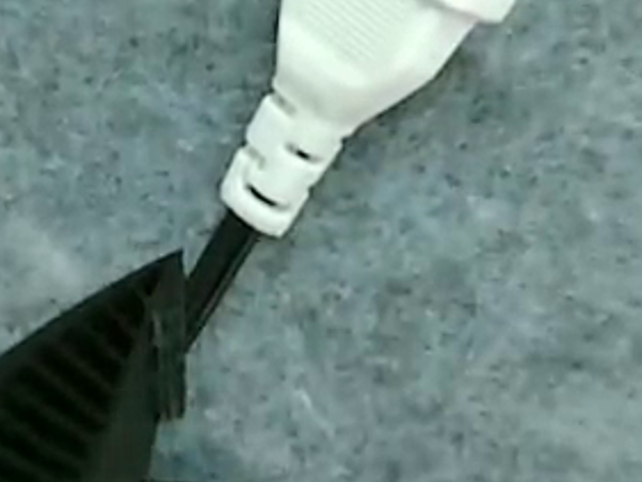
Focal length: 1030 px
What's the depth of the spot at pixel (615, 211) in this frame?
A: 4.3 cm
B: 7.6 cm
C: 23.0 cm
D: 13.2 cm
D
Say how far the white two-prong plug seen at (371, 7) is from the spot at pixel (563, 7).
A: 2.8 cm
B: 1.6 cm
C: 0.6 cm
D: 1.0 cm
A
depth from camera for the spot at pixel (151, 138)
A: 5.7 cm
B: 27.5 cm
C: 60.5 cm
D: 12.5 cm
D
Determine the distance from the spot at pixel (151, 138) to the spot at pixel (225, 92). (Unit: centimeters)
1.1 cm
